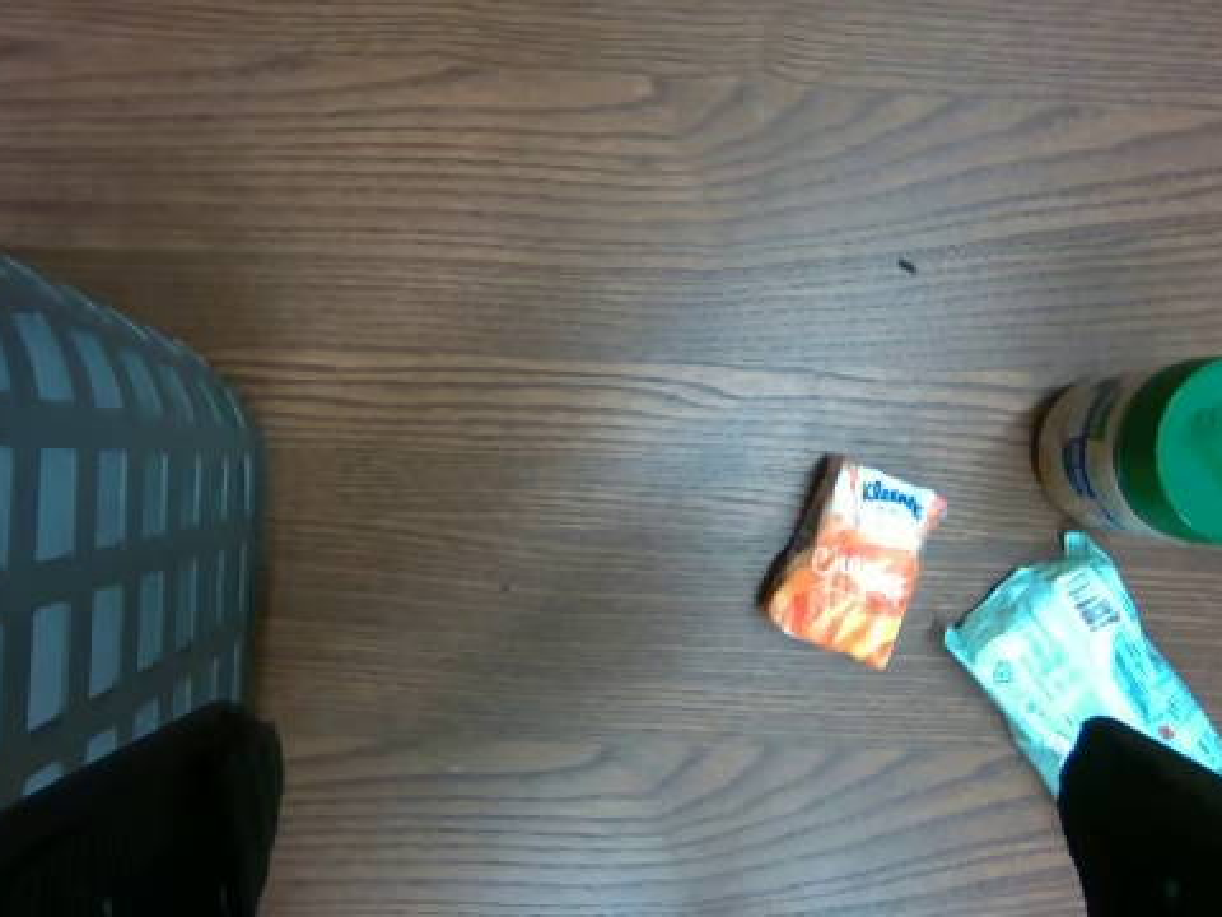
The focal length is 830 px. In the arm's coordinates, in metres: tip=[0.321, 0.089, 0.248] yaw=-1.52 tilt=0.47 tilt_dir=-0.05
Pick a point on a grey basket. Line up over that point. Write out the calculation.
Grey basket: pixel (59, 462)
Going straight down, the gripper lands at: (631, 548)
Error right in the image: about -0.136 m
Error up in the image: about 0.034 m
Image right, in the arm's axes = (cos(yaw), sin(yaw)) = (cos(-1.52), sin(-1.52)) = (0.051, -0.999)
Image up, in the arm's axes = (-sin(yaw), cos(yaw)) = (0.999, 0.051)
Move = error right * image right + error up * image up = -0.136 * (0.051, -0.999) + 0.034 * (0.999, 0.051) = (0.027, 0.138) m
Goal = tip + move = (0.321, 0.089) + (0.027, 0.138) = (0.348, 0.227) m
Distance to move = sqrt(0.027^2 + 0.138^2) = 0.141 m
Lined up already (within 0.02 m)? 0.141 >= 0.02, so no
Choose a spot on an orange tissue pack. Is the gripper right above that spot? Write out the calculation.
Orange tissue pack: pixel (846, 582)
Going straight down, the gripper lands at: (631, 548)
Error right in the image: about 0.085 m
Error up in the image: about -0.010 m
Image right, in the arm's axes = (cos(yaw), sin(yaw)) = (cos(-1.52), sin(-1.52)) = (0.051, -0.999)
Image up, in the arm's axes = (-sin(yaw), cos(yaw)) = (0.999, 0.051)
Move = error right * image right + error up * image up = 0.085 * (0.051, -0.999) + (-0.010) * (0.999, 0.051) = (-0.006, -0.085) m
Goal = tip + move = (0.321, 0.089) + (-0.006, -0.085) = (0.315, 0.004) m
Distance to move = sqrt((-0.006)^2 + (-0.085)^2) = 0.085 m
Lined up (within 0.02 m)? 0.085 >= 0.02, so no
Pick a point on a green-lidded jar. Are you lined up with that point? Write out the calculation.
Green-lidded jar: pixel (1190, 447)
Going straight down, the gripper lands at: (631, 548)
Error right in the image: about 0.186 m
Error up in the image: about 0.043 m
Image right, in the arm's axes = (cos(yaw), sin(yaw)) = (cos(-1.52), sin(-1.52)) = (0.051, -0.999)
Image up, in the arm's axes = (-sin(yaw), cos(yaw)) = (0.999, 0.051)
Move = error right * image right + error up * image up = 0.186 * (0.051, -0.999) + 0.043 * (0.999, 0.051) = (0.052, -0.184) m
Goal = tip + move = (0.321, 0.089) + (0.052, -0.184) = (0.373, -0.095) m
Distance to move = sqrt(0.052^2 + (-0.184)^2) = 0.191 m
Lined up (within 0.02 m)? 0.191 >= 0.02, so no
